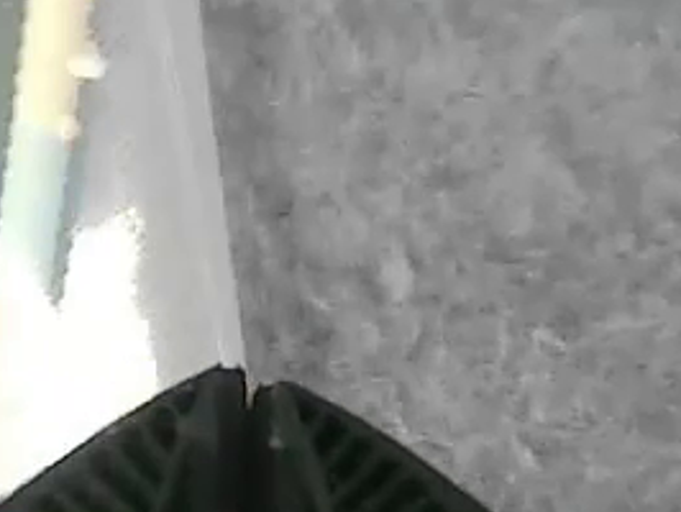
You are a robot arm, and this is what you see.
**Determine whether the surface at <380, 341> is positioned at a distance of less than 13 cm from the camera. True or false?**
false

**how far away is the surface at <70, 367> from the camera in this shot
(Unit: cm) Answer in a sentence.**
The surface at <70, 367> appears at a camera distance of 25.4 cm.

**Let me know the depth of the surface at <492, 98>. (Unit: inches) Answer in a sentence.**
From where the picture was taken, the surface at <492, 98> is about 9.2 in away.

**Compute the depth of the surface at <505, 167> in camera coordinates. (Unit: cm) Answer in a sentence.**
In this image, the depth of the surface at <505, 167> is roughly 23.9 cm.

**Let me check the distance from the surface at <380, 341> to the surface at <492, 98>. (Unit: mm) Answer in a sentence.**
Measured point to point, the surface at <380, 341> and the surface at <492, 98> are 58 mm apart.

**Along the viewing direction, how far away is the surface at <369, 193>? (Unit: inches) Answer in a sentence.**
The surface at <369, 193> sits 9.5 in from the camera.

